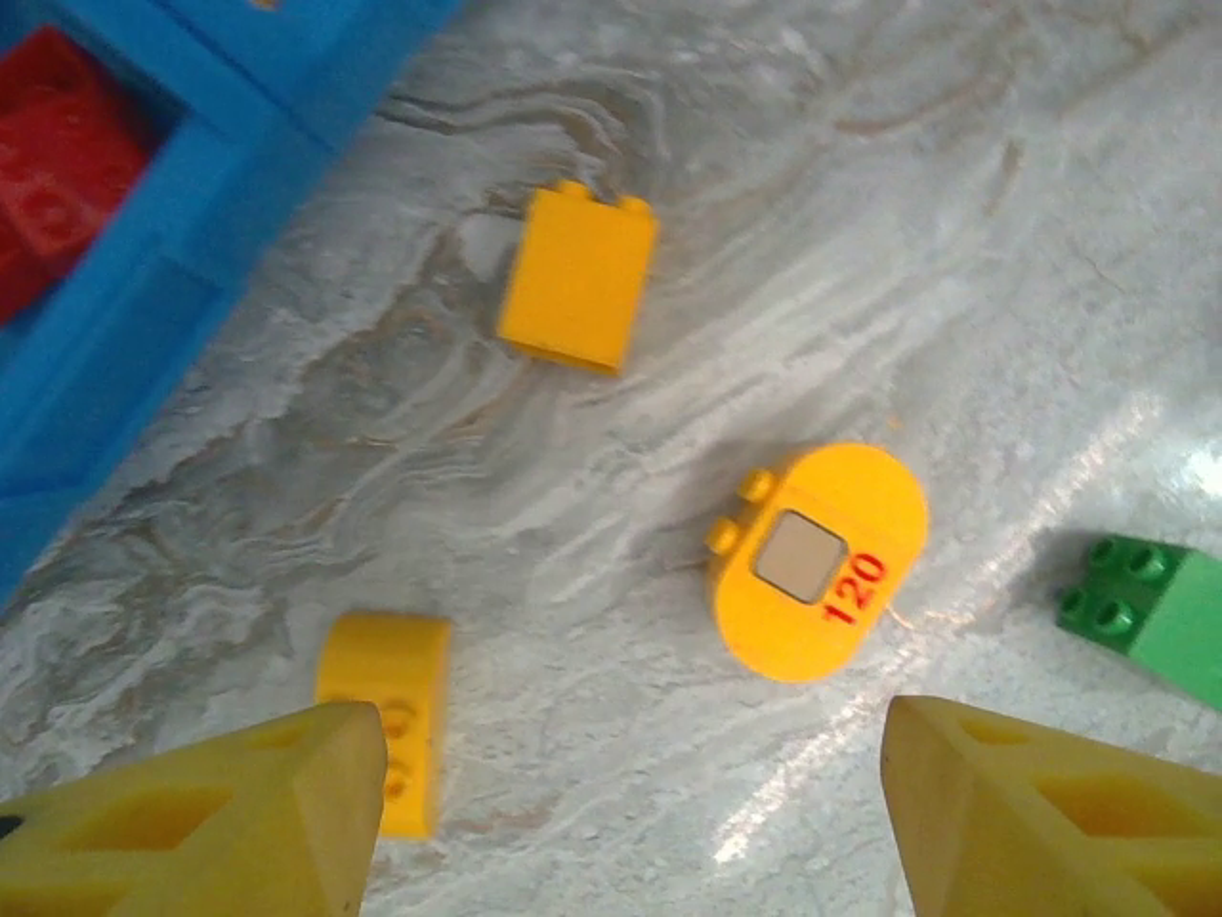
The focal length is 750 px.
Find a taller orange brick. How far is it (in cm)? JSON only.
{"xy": [579, 277], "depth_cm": 18.5}
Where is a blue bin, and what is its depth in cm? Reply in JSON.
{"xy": [172, 211], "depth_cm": 16.2}
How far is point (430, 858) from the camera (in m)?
0.220
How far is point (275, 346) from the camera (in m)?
0.219
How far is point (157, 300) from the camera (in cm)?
17.4
